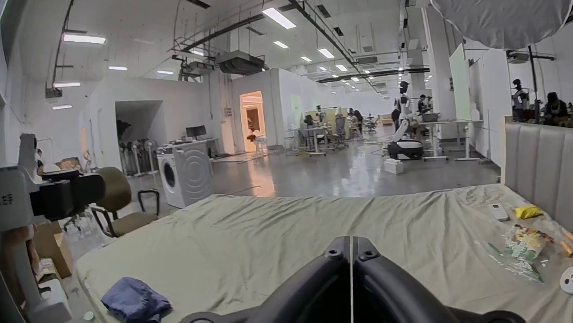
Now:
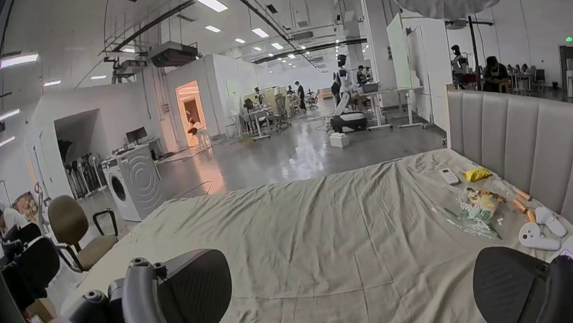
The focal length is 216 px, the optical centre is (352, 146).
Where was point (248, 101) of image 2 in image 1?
[308, 117]
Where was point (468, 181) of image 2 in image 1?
[517, 218]
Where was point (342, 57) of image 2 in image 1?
[404, 84]
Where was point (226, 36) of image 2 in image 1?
[293, 52]
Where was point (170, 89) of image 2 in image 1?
[234, 95]
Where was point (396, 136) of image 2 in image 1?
[451, 168]
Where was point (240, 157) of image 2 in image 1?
[294, 169]
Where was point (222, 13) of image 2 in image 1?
[290, 30]
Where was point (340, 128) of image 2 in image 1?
[396, 154]
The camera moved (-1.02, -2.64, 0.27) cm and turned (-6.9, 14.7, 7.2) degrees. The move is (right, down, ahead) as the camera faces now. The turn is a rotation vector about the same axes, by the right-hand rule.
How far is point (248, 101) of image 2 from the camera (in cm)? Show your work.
In image 1: (308, 117)
Lens distortion: too large to triangulate
Depth ≈ 581.7 cm
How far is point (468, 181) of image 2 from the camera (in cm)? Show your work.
In image 1: (517, 218)
Lens distortion: too large to triangulate
Depth ≈ 82.5 cm
